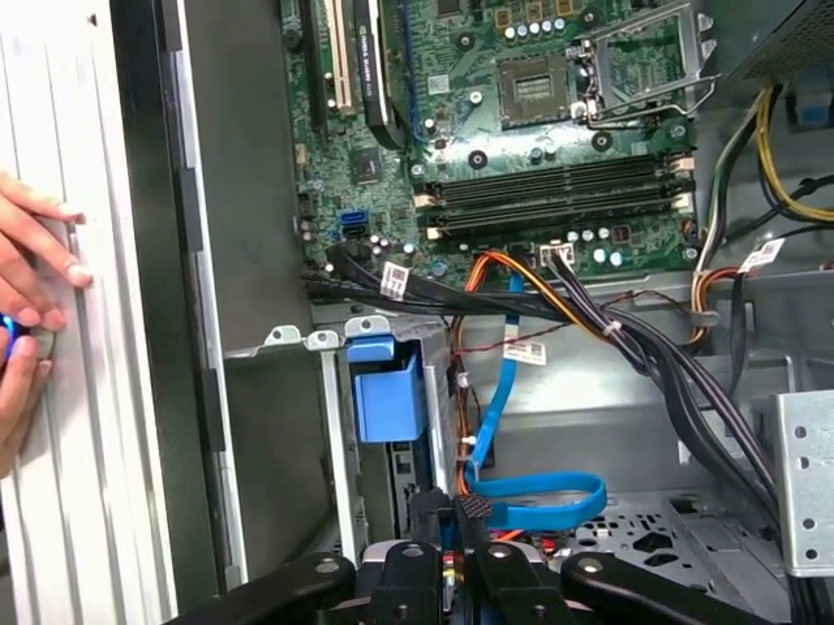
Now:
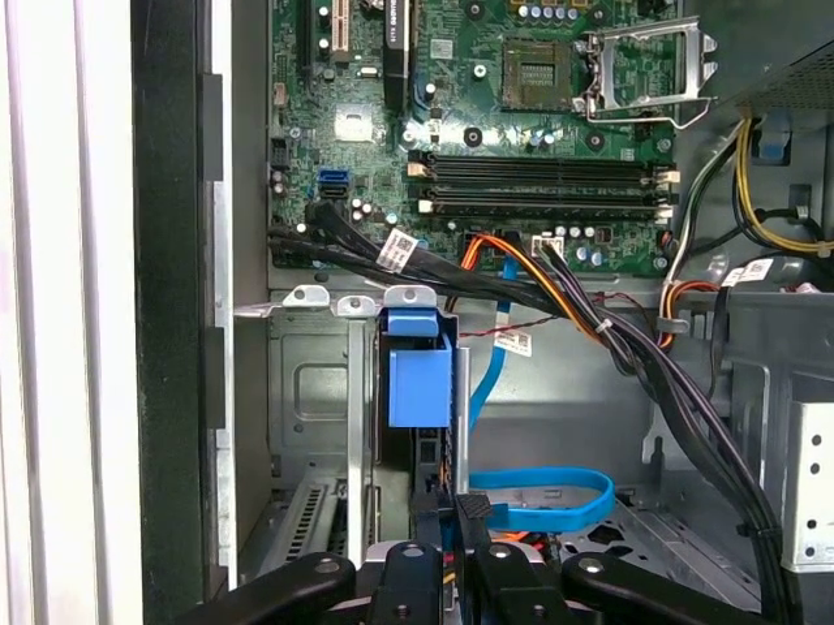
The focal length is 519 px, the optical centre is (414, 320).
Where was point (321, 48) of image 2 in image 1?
[330, 108]
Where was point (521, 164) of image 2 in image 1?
[526, 178]
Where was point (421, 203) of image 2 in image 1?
[429, 231]
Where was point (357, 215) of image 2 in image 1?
[377, 249]
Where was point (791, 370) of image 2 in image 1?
[809, 357]
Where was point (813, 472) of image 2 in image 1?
[803, 466]
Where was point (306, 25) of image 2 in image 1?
[315, 90]
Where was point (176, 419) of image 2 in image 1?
[184, 445]
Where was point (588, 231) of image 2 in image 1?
[602, 232]
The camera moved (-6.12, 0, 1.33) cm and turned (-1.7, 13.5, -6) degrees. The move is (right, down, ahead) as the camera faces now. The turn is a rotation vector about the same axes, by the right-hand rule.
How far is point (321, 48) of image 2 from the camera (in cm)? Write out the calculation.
Match in image 1: (330, 108)
Lens distortion: small
Without the rotation = (330, 108) rotated by (1.7, -13.5, 6) degrees = (221, 60)
Disparity in x = 221 - 321 = -100 px
Pixels from centre = 221 - 414 = -193 px
Depth = (focal length * move right - pixels from centre * move ahead) / disparity = (519 * (-6.12) - (-193) * 1.33) / (-100) = (-3176.28 - (-256.69)) / (-100) = -2919.59 / (-100) = 29.2 cm
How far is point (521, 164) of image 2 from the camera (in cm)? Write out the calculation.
Match in image 1: (526, 178)
Lens distortion: small
Without the rotation = (526, 178) rotated by (1.7, -13.5, 6) degrees = (417, 171)
Disparity in x = 417 - 521 = -104 px
Pixels from centre = 417 - 414 = 3 px
Depth = (focal length * move right - pixels from centre * move ahead) / disparity = (519 * (-6.12) - 3 * 1.33) / (-104) = (-3176.28 - 3.99) / (-104) = -3180.27 / (-104) = 30.6 cm
